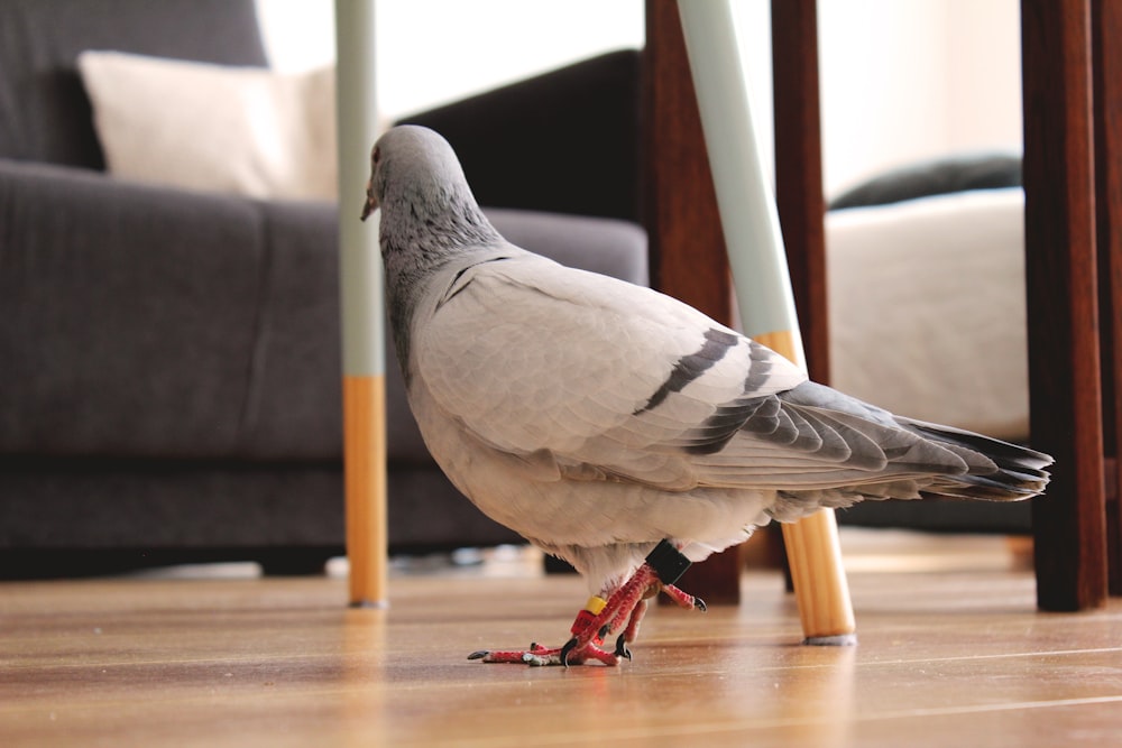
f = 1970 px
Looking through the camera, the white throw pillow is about 116.2 inches away.
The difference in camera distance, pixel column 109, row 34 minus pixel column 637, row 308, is 74.2 inches.
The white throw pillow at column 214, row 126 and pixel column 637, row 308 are 74.7 inches apart.
